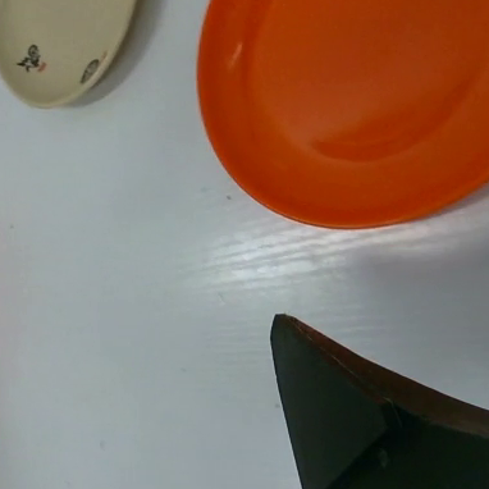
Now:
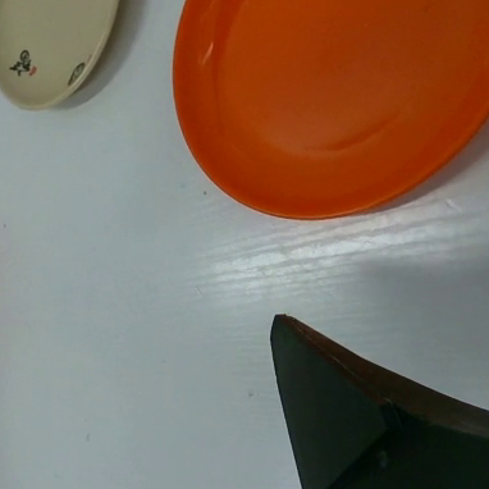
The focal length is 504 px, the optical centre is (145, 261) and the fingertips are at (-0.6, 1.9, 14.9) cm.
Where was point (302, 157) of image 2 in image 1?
[336, 165]
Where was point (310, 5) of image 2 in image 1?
[349, 2]
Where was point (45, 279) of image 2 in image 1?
[54, 283]
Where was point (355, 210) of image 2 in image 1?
[396, 220]
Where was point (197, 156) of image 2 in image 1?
[224, 162]
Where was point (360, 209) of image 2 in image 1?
[401, 219]
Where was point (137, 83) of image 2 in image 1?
[156, 82]
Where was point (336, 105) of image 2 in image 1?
[373, 111]
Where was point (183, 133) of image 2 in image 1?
[209, 137]
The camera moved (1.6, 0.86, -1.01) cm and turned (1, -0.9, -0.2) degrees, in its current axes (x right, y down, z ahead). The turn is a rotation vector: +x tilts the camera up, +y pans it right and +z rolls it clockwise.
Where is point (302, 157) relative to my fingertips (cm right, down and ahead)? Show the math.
Same point in image 1: (336, 165)
Lens distortion: small
Without the rotation = (336, 165) rotated by (-1, 0.9, 0.2) degrees = (345, 174)
Parallax in x = 345 - 302 = 43 px
Pixels from centre = 345 - 145 = 200 px
Depth = (focal length * move right - pixels from centre * move ahead) / parallax = (504 * 1.6 - 200 * (-1.01)) / 43 = (806.4 - (-202)) / 43 = 1008.4 / 43 = 23.5 cm
Right of the camera = (x - centre x) * depth / focal length = (302 - 145) * 23.5 / 504 = 7.3 cm
Down from the camera = (y - centre y) * depth / focal length = (157 - 261) * 23.5 / 504 = -4.8 cm
Offset = (right, down, depth) - fingertips = (7.3, -4.8, 23.5) - (-0.6, 1.9, 14.9) = (7.9, -6.7, 8.6) cm
Between the fingers? no
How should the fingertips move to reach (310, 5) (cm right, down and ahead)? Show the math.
Same point in image 1: (349, 2)
Lens distortion: small
Without the rotation = (349, 2) rotated by (-1, 0.9, 0.2) degrees = (357, 12)
Parallax in x = 357 - 310 = 47 px
Pixels from centre = 357 - 145 = 212 px
Depth = (focal length * move right - pixels from centre * move ahead) / parallax = (504 * 1.6 - 212 * (-1.01)) / 47 = (806.4 - (-214.12)) / 47 = 1020.52 / 47 = 21.7 cm
Right of the camera = (x - centre x) * depth / focal length = (310 - 145) * 21.7 / 504 = 7.1 cm
Down from the camera = (y - centre y) * depth / focal length = (5 - 261) * 21.7 / 504 = -11.0 cm
Offset = (right, down, depth) - fingertips = (7.1, -11.0, 21.7) - (-0.6, 1.9, 14.9) = (7.7, -12.9, 6.8) cm
Between the fingers? no
